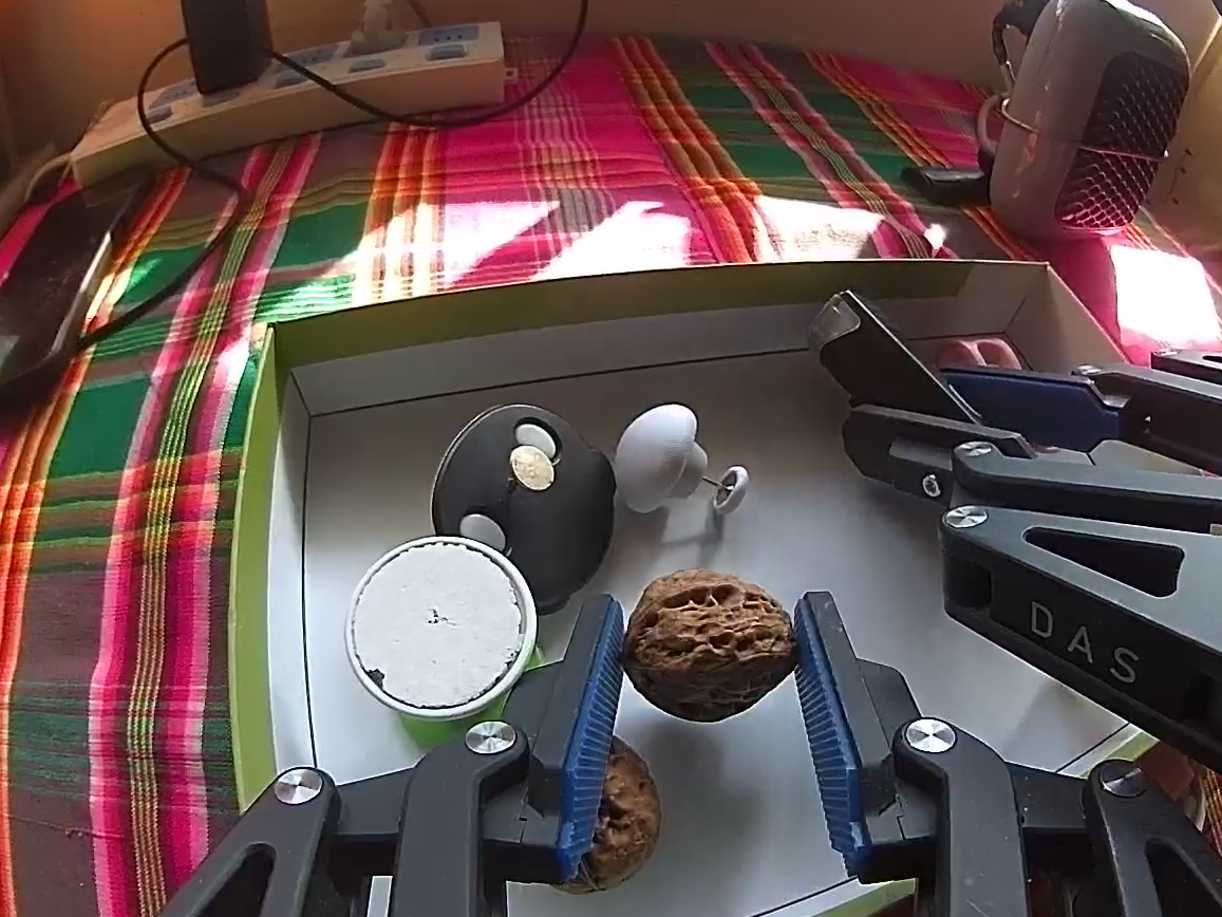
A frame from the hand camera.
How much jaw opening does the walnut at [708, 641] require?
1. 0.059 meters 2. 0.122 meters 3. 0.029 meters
3
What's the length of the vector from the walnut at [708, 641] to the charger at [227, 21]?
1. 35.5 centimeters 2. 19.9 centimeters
1
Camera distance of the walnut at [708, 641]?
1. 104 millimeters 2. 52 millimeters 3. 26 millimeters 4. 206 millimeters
1
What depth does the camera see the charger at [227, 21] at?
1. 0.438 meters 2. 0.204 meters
2
